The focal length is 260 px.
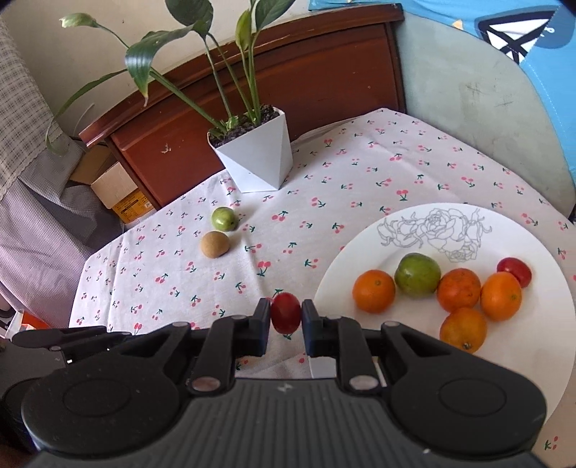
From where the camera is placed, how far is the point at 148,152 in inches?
12.79

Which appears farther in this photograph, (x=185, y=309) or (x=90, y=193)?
(x=90, y=193)

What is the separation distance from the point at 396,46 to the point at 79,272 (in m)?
0.72

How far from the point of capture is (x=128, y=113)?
0.27 meters

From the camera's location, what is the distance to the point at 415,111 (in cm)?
37.4

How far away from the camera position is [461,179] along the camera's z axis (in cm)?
22.7

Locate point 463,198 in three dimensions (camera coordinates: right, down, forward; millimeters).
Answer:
(169, -41, 210)

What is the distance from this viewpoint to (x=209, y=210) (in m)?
0.34

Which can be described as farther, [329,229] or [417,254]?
[329,229]

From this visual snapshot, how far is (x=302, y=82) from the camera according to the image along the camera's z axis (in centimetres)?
32.3

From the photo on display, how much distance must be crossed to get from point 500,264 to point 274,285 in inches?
7.17

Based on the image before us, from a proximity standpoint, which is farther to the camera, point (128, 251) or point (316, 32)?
point (128, 251)

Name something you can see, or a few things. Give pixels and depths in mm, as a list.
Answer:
- small glossy red fruit [285, 312]: 132 mm
- white flower-printed plate [364, 248]: 202 mm

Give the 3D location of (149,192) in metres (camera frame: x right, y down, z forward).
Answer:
(-0.209, -0.077, 0.376)

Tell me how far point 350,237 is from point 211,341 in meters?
0.18

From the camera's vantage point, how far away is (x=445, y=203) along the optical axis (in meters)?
0.20

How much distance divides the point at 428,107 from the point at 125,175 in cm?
55.1

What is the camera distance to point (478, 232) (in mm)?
174
